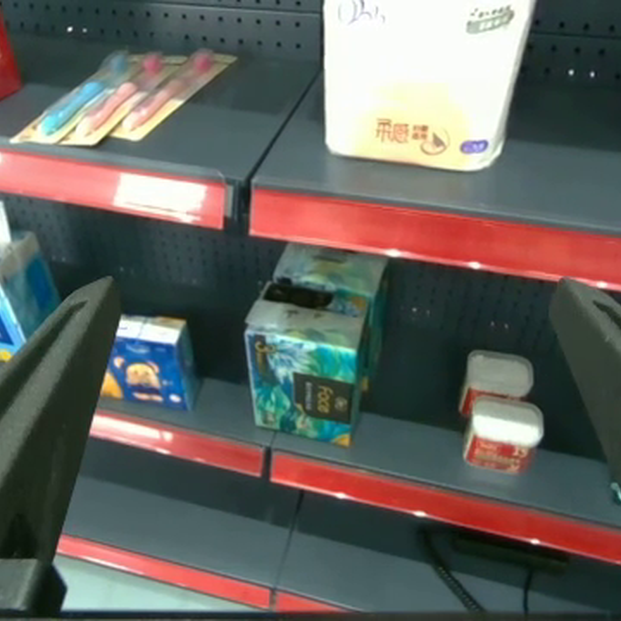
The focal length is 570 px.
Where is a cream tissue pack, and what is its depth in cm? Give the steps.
Location: (421, 57)
Edges: (325, 85), (513, 85)
Apparent size = 513 − 325 = 188 px
Real size ≈ 15.2 cm
Distance from the camera = focal length × real size / apparent size = 570 × 15.2 / 188 = 46.1 cm
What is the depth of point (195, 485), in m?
1.07
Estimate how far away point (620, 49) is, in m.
0.59
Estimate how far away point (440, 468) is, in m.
0.72
